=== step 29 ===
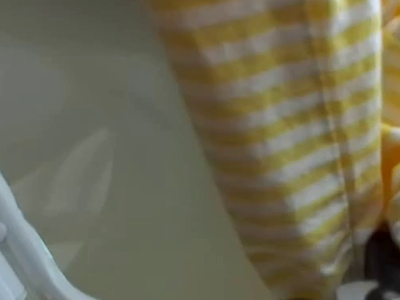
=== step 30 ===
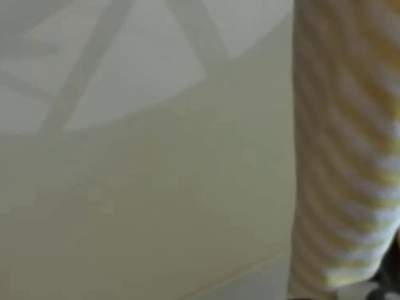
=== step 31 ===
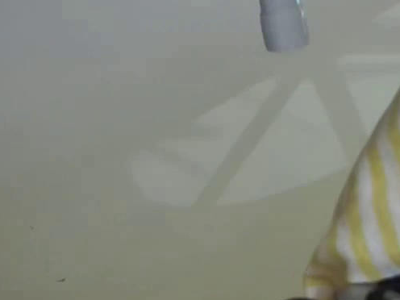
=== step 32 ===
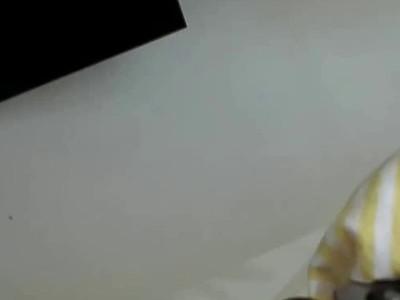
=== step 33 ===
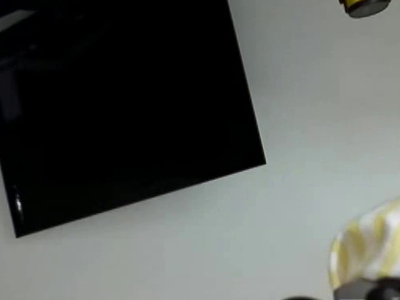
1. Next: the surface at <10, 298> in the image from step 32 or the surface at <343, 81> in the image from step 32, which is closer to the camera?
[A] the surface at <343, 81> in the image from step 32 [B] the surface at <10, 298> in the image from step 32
A
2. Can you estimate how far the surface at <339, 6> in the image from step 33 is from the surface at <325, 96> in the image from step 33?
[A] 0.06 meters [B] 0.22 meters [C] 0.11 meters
B
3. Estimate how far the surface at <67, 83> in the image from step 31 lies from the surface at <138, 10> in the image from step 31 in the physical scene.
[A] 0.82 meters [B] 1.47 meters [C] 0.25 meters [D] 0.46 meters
C
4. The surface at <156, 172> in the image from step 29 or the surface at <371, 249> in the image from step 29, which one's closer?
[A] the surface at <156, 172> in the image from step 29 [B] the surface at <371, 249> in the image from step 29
B
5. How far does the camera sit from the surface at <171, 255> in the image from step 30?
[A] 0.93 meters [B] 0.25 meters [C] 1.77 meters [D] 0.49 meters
C
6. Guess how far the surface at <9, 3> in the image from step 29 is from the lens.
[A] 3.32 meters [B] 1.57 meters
B
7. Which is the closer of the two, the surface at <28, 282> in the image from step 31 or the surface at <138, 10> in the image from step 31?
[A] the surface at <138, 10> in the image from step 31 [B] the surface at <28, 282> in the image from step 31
A
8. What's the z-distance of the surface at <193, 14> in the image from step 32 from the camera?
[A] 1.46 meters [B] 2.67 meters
A
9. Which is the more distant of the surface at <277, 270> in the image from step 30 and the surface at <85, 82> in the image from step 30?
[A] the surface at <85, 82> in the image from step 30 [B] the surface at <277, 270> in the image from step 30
B
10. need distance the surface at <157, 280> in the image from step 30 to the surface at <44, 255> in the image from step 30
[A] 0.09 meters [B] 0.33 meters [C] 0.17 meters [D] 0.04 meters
B
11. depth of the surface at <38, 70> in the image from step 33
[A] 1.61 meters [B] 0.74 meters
A
